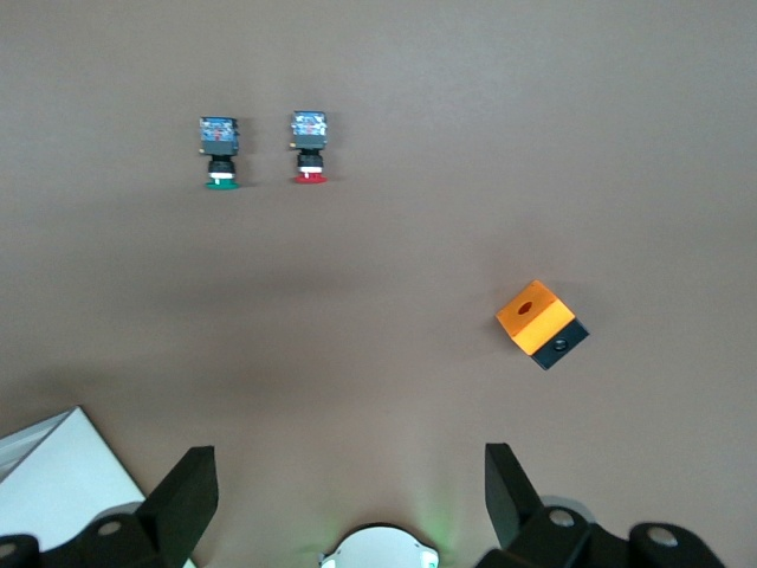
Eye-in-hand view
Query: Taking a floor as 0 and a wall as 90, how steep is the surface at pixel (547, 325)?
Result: roughly 5°
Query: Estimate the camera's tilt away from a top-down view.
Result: roughly 19°
